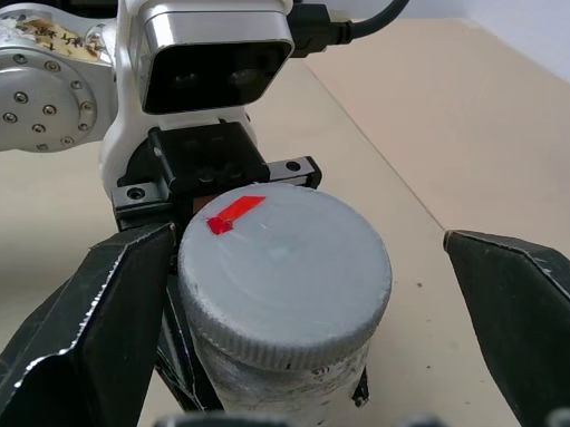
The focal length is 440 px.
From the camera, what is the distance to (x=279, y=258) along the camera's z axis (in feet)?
0.32

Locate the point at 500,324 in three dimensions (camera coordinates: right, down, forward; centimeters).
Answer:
(3.9, 2.0, 8.2)

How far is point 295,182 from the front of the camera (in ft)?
0.54

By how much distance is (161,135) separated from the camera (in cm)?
14.9

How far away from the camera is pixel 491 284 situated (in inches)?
3.34

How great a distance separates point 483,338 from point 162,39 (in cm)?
9.9

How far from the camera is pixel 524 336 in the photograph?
0.247ft

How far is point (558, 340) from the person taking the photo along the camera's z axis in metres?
0.07

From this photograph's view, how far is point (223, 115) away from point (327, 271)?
0.09m

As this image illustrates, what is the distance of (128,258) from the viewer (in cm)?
7.4

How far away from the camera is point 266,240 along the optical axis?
0.10 m

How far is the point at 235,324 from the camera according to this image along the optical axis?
82 mm

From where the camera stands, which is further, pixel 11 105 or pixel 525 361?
pixel 11 105

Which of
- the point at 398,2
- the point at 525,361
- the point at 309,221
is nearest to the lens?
the point at 525,361

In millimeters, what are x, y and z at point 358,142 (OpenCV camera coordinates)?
(74, -73, 446)

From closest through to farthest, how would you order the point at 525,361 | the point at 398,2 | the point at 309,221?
the point at 525,361
the point at 309,221
the point at 398,2

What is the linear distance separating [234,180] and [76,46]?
100mm

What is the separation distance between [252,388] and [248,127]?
0.11 meters

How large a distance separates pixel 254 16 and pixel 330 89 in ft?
1.35

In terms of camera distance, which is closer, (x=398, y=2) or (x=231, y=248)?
(x=231, y=248)

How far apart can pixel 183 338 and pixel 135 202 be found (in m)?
0.05

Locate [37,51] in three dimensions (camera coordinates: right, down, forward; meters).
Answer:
(-0.099, -0.065, 0.170)

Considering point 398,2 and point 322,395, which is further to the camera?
point 398,2
